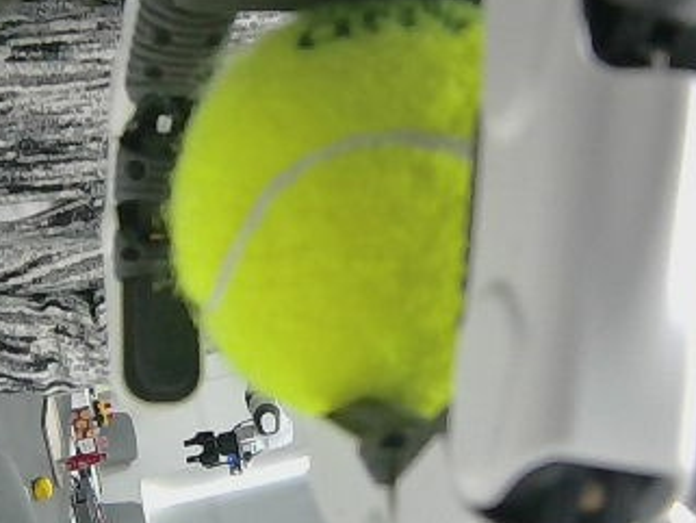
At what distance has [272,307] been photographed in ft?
0.346

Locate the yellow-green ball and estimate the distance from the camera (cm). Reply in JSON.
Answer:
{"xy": [337, 209], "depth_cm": 10.2}

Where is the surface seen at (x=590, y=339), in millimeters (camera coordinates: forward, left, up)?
(72, -17, -5)

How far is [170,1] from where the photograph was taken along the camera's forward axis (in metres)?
0.163

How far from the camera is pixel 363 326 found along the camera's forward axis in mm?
104

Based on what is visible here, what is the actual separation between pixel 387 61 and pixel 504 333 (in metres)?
0.038

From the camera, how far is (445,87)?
10.2 cm

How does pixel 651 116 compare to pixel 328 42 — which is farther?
pixel 328 42

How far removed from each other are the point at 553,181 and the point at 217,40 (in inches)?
4.24

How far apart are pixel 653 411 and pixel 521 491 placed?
0.011 metres

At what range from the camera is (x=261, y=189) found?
104mm

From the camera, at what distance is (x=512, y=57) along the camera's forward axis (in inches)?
2.99

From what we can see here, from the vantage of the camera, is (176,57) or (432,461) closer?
(432,461)

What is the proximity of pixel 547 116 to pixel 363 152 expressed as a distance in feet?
0.103

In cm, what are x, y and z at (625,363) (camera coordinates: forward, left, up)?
(7.3, -1.9, -0.7)

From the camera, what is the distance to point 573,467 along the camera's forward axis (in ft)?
0.252

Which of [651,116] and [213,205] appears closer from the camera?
[651,116]

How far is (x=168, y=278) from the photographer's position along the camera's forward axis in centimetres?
19.2
